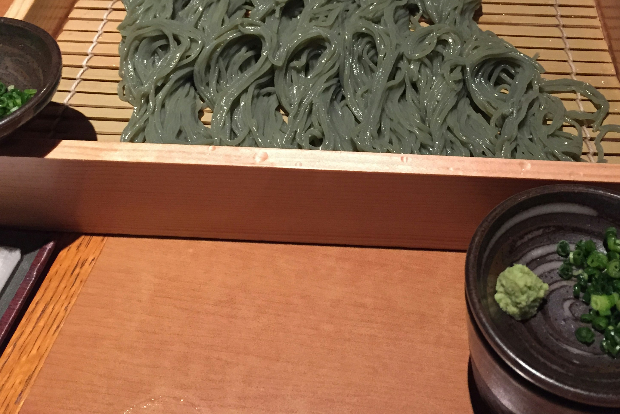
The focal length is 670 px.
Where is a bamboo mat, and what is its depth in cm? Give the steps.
Position in the image: (503, 11)
Endpoints: (64, 64), (602, 40)
Apparent span = sqrt((602 - 64)^2 + (64 - 40)^2) = 539 px
Physical span: about 31.3 cm
Distance = focal length * physical span / apparent span = 670 * 31.3 / 539 = 38.9 cm
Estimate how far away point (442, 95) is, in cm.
35.4
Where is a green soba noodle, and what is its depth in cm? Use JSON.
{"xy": [337, 59], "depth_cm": 36.3}
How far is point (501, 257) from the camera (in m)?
0.262
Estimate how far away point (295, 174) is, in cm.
28.7
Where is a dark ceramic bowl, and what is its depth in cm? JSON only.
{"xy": [561, 311], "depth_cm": 26.3}
